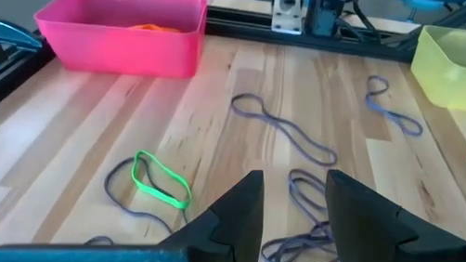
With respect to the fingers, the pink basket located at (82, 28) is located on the left.
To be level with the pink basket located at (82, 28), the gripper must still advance 26.1 centimetres.
